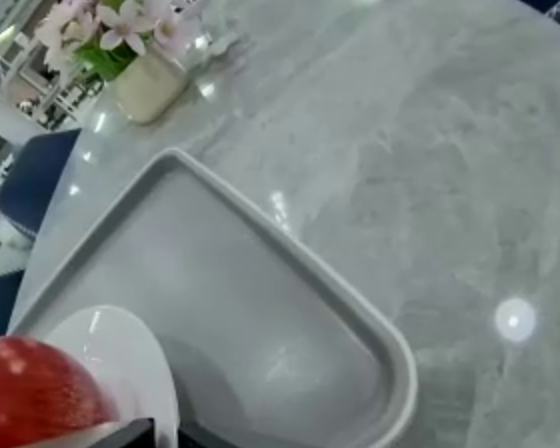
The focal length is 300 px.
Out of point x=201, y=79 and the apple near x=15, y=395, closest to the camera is the apple near x=15, y=395.
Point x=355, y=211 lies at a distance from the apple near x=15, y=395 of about 7.3 in.
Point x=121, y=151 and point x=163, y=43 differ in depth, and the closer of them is point x=163, y=43.
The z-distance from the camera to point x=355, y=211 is 6.9 in.
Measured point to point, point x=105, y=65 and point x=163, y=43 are 3.6 in apart.
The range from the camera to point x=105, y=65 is 12.9 in.
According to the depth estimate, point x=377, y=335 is 4.4 in from the camera.
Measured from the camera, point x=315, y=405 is 4.5 in away.
